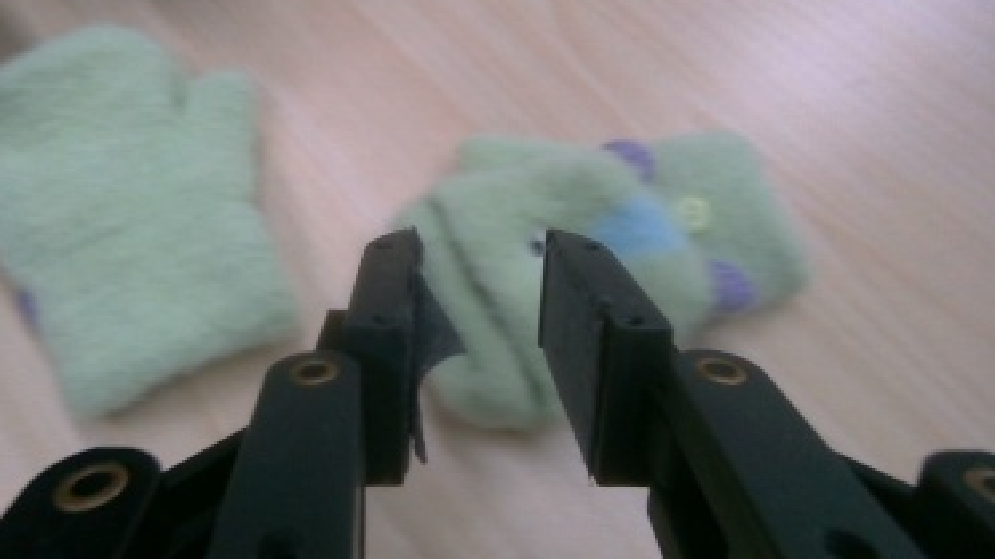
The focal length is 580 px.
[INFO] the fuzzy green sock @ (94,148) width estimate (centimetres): 7.5
